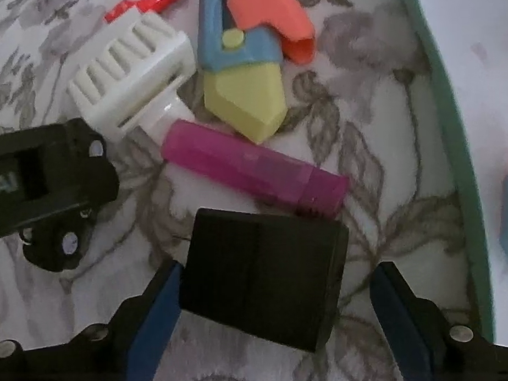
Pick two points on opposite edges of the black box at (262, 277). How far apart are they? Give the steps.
Actual size ≈ 3.9 cm
Opposite edges: (249, 334), (277, 214)
Size in pixels = √((277 - 249)² + (334 - 214)²) = 123 px
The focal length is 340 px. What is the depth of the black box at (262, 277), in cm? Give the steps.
Depth = focal length · actual size / size in pixels = 340 · 3.9 / 123 = 10.8 cm
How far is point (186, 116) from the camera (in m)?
0.15
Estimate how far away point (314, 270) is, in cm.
9.5
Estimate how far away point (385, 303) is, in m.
0.09
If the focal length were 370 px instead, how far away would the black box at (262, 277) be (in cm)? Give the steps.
Depth = focal length · actual size / size in pixels = 370 · 3.9 / 123 = 11.7 cm
